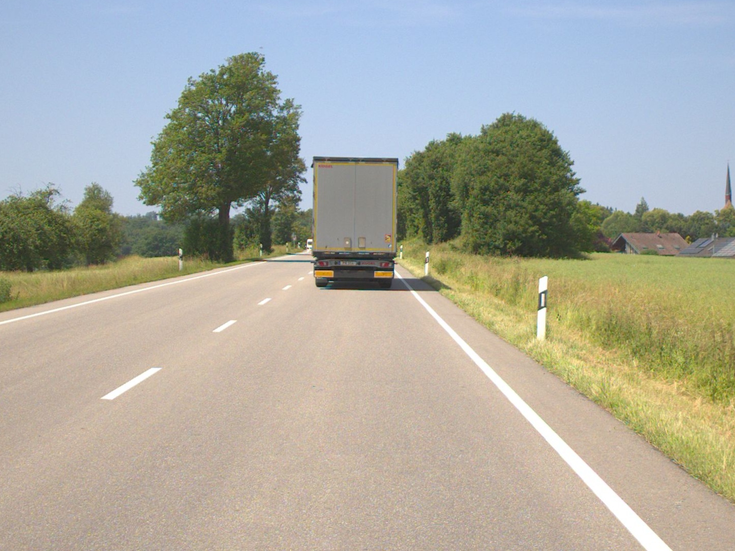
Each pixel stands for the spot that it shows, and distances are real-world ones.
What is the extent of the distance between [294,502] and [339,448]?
8.56 ft

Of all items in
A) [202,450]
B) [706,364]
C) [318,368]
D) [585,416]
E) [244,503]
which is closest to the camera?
[244,503]

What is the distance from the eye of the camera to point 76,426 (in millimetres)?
14279

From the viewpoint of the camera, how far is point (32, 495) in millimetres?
10327

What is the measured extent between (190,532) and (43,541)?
2.53ft

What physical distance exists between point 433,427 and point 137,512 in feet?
16.3

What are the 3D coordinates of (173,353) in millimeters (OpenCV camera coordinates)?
(-2520, 1012, 22795)

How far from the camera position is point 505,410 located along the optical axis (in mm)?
15715

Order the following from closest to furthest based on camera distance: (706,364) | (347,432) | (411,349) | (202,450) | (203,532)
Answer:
(203,532), (202,450), (347,432), (706,364), (411,349)

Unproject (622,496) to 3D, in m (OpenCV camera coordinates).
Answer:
(1.52, 1.31, 10.49)

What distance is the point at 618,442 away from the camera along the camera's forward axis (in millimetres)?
13289

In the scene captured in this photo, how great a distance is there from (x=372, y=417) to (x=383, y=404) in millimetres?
1046

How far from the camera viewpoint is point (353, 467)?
38.5 ft

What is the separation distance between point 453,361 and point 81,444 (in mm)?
9661

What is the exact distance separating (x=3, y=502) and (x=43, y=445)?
9.07 feet

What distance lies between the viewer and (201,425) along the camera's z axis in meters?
14.3

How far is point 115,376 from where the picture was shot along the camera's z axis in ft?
62.2

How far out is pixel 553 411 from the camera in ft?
51.5

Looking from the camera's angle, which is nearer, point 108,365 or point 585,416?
point 585,416

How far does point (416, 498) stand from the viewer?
411 inches

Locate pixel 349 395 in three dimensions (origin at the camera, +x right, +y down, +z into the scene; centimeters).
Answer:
(-18, 117, 1717)

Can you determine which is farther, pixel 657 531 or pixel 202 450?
pixel 202 450

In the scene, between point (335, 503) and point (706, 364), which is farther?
point (706, 364)
